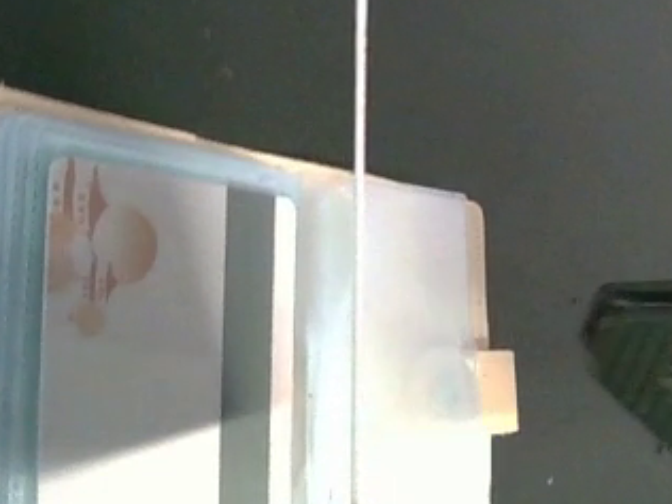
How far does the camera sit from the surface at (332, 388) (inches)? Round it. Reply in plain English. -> The surface at (332, 388) sits about 7 inches away.
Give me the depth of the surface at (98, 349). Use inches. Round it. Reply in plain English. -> 5 inches from the camera.
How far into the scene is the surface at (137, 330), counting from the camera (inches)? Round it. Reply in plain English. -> It's about 5 inches away.
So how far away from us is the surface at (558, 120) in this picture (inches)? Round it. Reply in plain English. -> The surface at (558, 120) sits about 11 inches away.
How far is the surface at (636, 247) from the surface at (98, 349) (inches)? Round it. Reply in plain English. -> Best guess: 10 inches.
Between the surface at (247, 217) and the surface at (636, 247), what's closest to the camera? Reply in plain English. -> The surface at (247, 217), by the look of it.
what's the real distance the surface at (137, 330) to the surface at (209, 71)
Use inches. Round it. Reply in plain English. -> The distance is about 2 inches.
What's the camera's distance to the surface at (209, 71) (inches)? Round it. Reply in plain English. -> About 6 inches.
